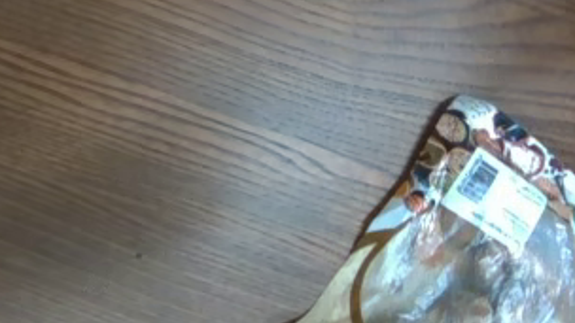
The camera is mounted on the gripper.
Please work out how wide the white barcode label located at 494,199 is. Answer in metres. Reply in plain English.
The white barcode label located at 494,199 is roughly 0.048 m across.
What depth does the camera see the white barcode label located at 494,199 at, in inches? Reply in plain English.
From the lens, the white barcode label located at 494,199 is about 13.6 in away.
